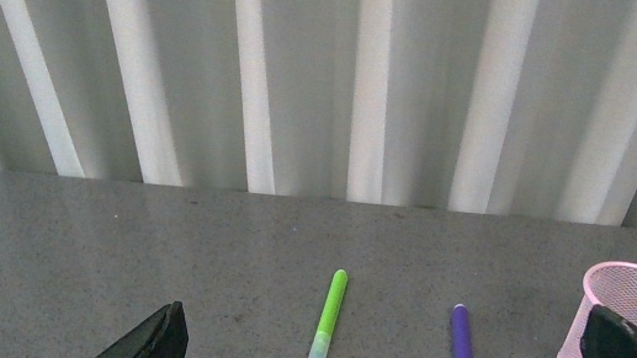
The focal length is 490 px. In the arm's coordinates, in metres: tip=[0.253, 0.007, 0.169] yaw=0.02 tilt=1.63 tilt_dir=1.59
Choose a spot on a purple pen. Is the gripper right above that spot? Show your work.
Purple pen: pixel (462, 343)
Where the gripper would land: below the picture
Offset right in the picture ≈ 0.119 m
Offset up in the picture ≈ 0.278 m
Picture right, in the arm's axes = (cos(yaw), sin(yaw)) = (cos(0.02), sin(0.02)) = (1.000, 0.020)
Picture up, in the arm's axes = (-sin(yaw), cos(yaw)) = (-0.020, 1.000)
Move = offset right × picture right + offset up × picture up = 0.119 × (1.000, 0.020) + 0.278 × (-0.020, 1.000) = (0.113, 0.280) m
Goal = tip + move = (0.253, 0.007) + (0.113, 0.280) = (0.366, 0.287) m
Length of the move = √(0.113² + 0.280²) = 0.302 m
Lined up (within 0.02 m)? 0.302 ≥ 0.02, so no
